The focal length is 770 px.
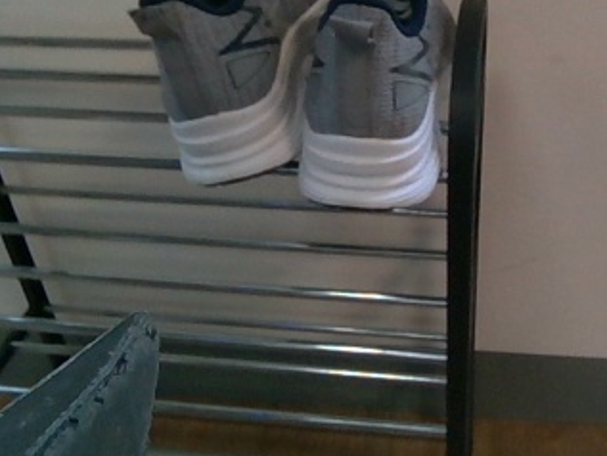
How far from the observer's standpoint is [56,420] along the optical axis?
0.081 meters

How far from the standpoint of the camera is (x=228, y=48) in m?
0.419

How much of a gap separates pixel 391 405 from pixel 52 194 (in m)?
0.472

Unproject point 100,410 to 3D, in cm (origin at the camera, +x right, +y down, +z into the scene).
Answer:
(-2.1, 1.9, 8.7)

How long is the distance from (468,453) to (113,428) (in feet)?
2.096

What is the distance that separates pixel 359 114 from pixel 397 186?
0.049m

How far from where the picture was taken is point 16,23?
0.703 metres

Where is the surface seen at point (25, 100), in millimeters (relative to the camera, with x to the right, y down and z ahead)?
(-258, -121, 751)

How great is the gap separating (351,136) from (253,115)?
0.060 metres

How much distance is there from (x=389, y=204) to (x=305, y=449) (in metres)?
0.603

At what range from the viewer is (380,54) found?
39.5 centimetres

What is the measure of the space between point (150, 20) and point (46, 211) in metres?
0.488

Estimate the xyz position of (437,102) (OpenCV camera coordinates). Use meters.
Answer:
(0.087, -0.081, 0.483)

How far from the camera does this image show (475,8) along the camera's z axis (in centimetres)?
51.6

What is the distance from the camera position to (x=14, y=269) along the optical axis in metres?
0.796

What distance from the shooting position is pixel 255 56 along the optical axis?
1.418 feet

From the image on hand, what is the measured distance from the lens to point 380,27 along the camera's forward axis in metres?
0.388

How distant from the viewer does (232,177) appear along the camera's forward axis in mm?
457
